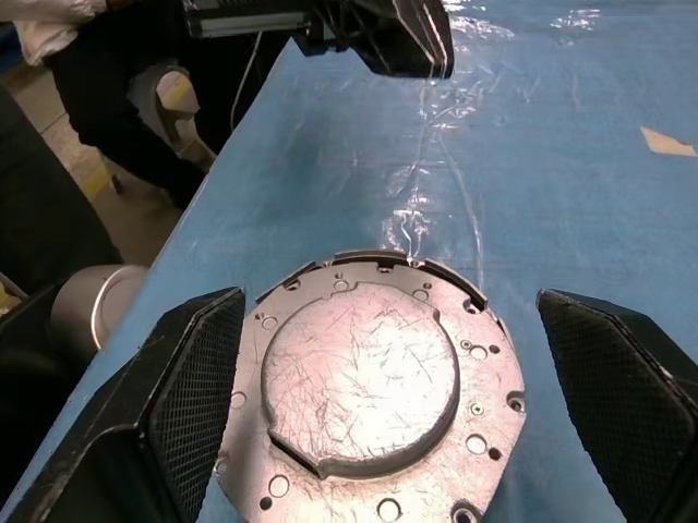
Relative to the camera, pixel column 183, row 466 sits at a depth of 0.07 metres.
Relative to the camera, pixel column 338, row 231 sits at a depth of 0.24 metres.
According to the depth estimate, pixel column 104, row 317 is 0.31 metres from the camera.
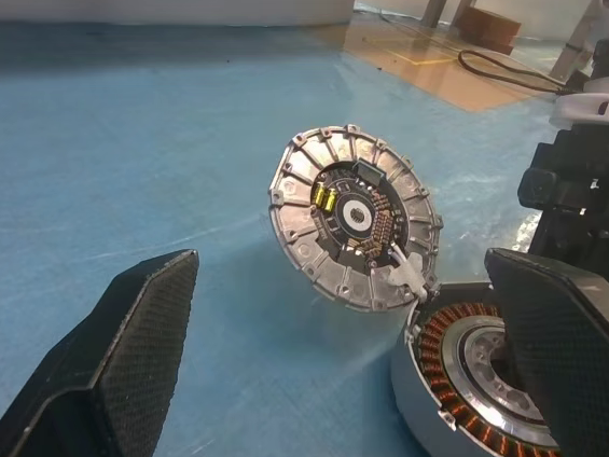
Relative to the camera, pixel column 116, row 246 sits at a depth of 0.24 metres.
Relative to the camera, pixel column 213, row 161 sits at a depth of 0.34 metres.
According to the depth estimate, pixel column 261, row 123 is 0.41 metres from the camera.
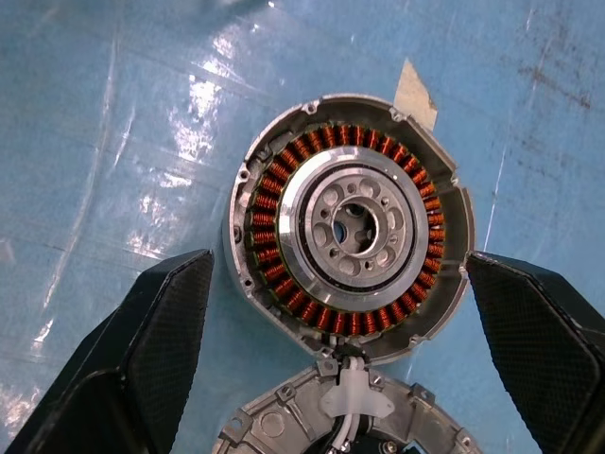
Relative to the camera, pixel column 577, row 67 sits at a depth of 0.25 metres.
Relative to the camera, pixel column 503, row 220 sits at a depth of 0.21 metres.
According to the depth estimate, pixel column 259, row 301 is 0.13 metres from the camera.
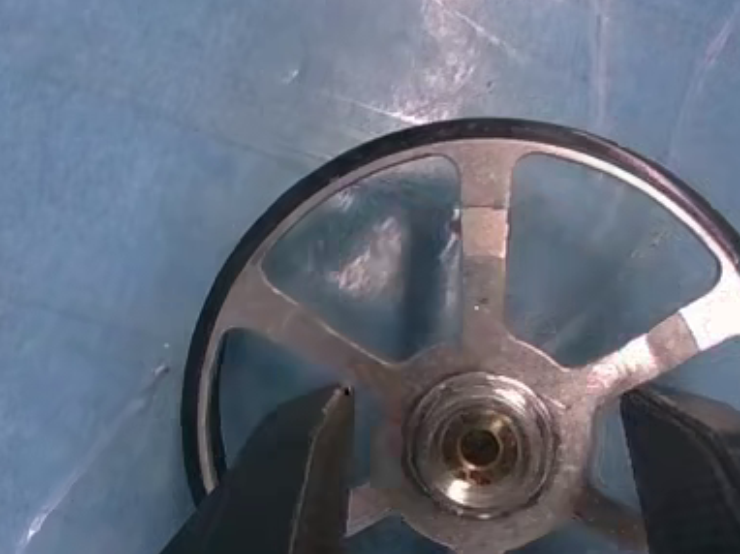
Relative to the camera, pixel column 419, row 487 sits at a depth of 0.10 metres.
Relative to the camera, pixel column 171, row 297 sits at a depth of 0.14 metres.
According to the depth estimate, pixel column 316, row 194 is 0.12 metres from the camera.
